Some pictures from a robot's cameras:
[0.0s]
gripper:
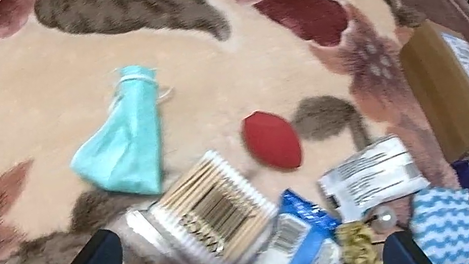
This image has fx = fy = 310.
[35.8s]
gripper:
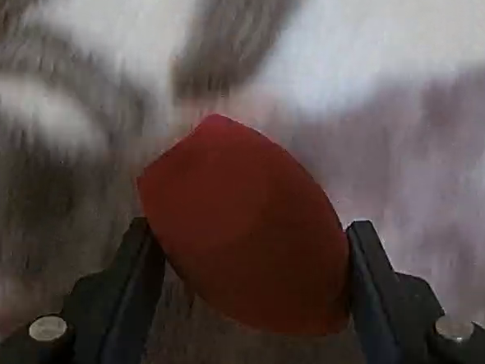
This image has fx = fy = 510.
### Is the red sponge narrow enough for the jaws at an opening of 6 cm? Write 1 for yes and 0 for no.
1

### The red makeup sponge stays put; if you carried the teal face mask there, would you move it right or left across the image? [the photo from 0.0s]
Right

